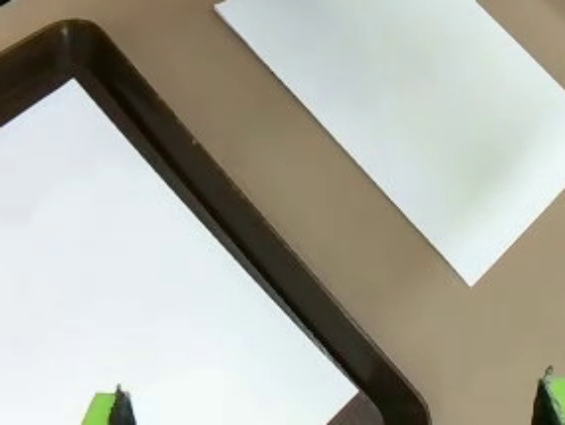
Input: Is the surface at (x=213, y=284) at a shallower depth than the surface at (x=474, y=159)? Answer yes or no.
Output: Yes
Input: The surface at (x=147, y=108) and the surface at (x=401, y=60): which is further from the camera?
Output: The surface at (x=401, y=60)
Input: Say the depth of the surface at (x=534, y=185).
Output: 55.9 cm
